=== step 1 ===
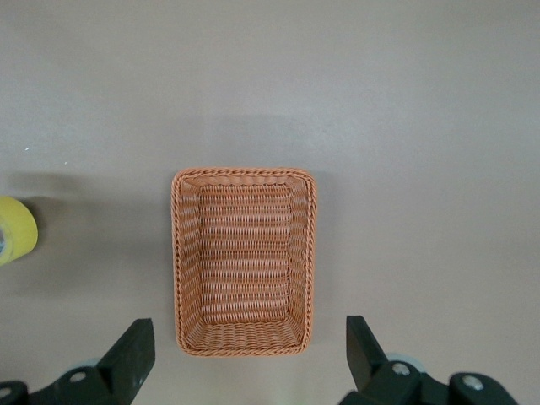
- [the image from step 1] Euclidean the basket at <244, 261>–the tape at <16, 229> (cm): 39
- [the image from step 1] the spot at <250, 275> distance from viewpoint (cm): 63
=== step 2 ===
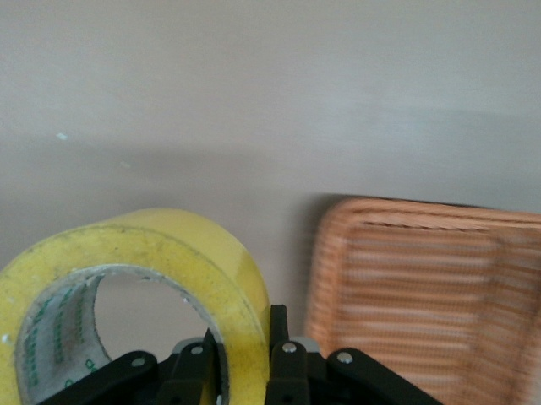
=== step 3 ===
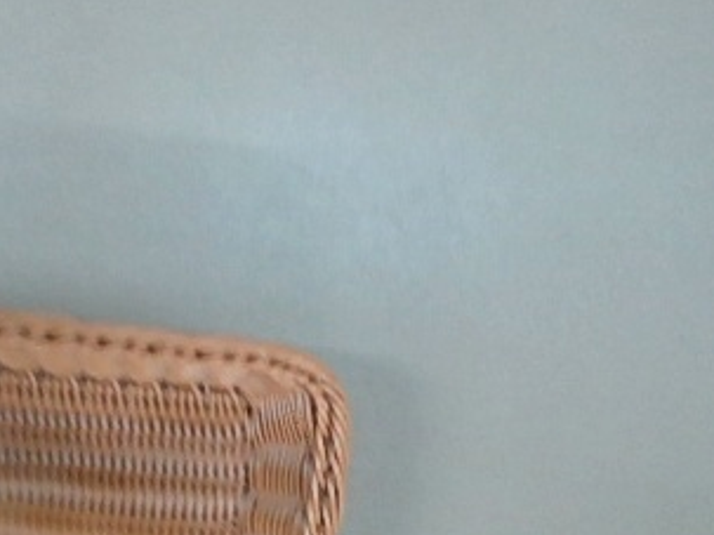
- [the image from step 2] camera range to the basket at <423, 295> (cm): 37
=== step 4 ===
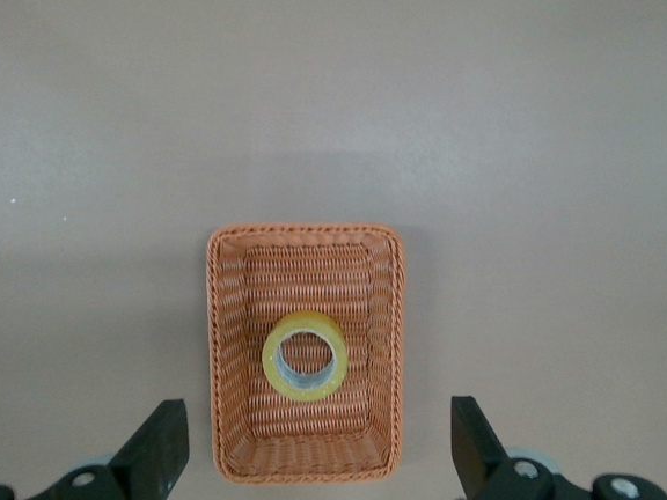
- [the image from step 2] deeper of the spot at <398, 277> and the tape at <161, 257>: spot at <398, 277>
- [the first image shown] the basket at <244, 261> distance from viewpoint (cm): 62
